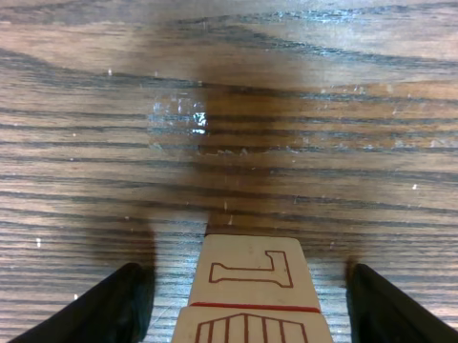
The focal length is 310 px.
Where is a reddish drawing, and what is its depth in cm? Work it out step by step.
Position in the image: (222, 272)
Edges: (211, 269), (288, 269)
Size in the image = 288 - 211 = 77 px
Actual size ≈ 2.0 cm
Depth = focal length × actual size / size in the image = 310 × 2.0 / 77 = 8.1 cm
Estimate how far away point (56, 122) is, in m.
0.086
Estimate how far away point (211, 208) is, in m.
0.093
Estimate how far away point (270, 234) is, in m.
0.095
